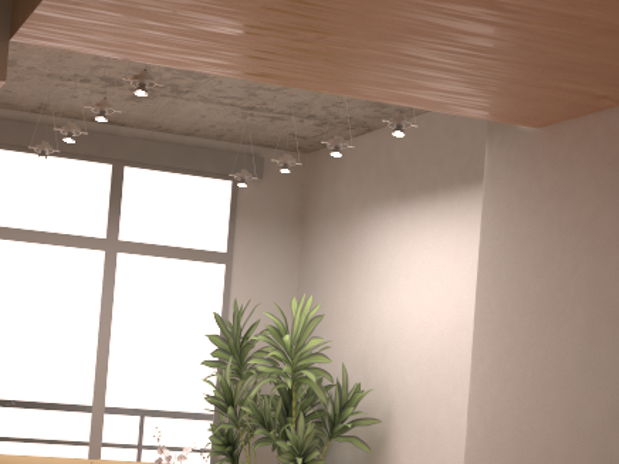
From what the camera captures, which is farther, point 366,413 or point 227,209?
point 227,209

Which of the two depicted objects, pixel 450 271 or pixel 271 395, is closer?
pixel 450 271

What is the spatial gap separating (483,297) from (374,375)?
8.76 feet

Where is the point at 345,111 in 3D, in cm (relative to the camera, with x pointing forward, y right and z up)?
(893, 25, 84)

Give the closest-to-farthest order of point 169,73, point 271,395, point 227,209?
point 169,73, point 271,395, point 227,209

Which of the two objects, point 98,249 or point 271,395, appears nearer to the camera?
point 271,395

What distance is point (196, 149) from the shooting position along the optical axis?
10164 millimetres

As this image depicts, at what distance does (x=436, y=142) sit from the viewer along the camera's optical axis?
28.3 ft

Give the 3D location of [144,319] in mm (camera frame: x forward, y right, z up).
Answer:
(9904, -1319, -701)

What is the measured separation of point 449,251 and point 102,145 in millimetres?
3083

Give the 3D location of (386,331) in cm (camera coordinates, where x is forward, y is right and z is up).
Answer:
(894, 55, -71)

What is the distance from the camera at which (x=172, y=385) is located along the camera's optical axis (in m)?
9.96

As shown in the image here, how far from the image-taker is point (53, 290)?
962 centimetres

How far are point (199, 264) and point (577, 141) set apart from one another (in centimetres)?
475

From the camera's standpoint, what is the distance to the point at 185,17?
4.74m

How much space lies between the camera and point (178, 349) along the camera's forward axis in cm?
1000

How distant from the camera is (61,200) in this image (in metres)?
9.71

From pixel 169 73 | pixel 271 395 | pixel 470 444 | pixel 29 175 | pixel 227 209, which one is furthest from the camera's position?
pixel 227 209

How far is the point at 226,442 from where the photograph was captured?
948 cm

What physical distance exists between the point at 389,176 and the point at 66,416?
3.10 m

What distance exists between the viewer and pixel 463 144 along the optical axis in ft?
27.2

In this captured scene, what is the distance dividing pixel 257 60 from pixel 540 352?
6.41 ft

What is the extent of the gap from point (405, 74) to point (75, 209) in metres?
4.93
